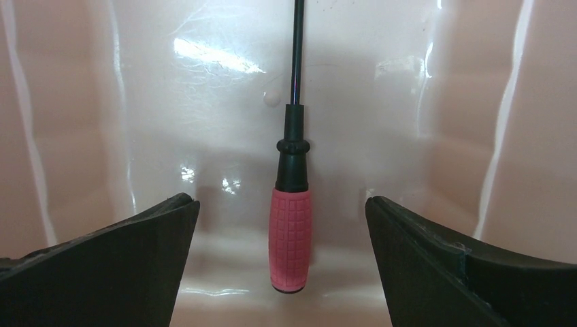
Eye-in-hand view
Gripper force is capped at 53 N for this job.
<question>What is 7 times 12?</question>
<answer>7 times 12 is 84.</answer>
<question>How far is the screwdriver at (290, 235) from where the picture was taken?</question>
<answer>14.6 centimetres</answer>
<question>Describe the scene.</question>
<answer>A screwdriver with a reddish-pink and black handle lies in a pale, shiny container, with its dark shaft running out of the top of the view. Two black gripper fingers reach in from the lower left and right, on either side of the handle.</answer>
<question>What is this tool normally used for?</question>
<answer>It is normally used for tightening or loosening screws.</answer>
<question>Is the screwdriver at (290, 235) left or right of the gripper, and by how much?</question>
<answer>0.5 centimetres right</answer>
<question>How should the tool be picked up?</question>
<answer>Close the jaws around the thick reddish handle and lift it steadily, keeping the shaft clear of the walls.</answer>
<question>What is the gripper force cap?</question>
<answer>53 N</answer>
